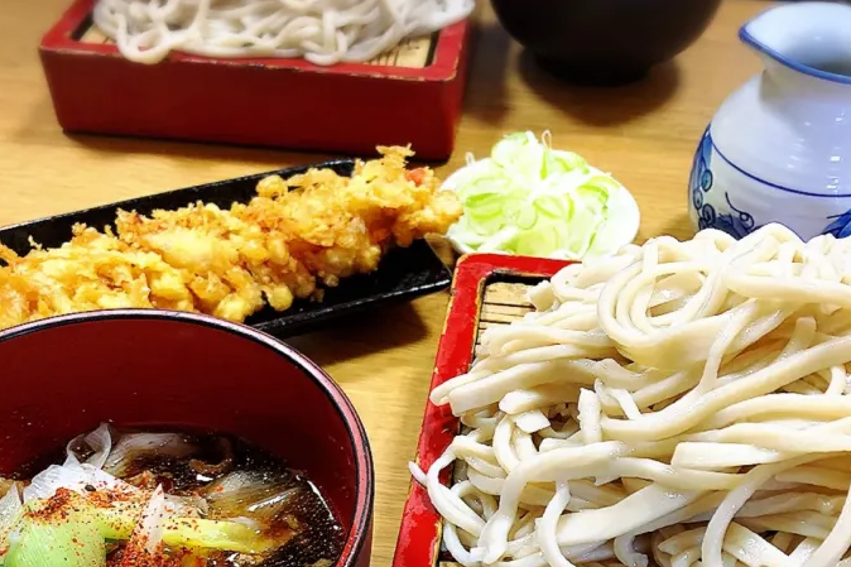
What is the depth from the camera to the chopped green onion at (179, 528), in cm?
23.2
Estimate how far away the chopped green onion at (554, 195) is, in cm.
39.4
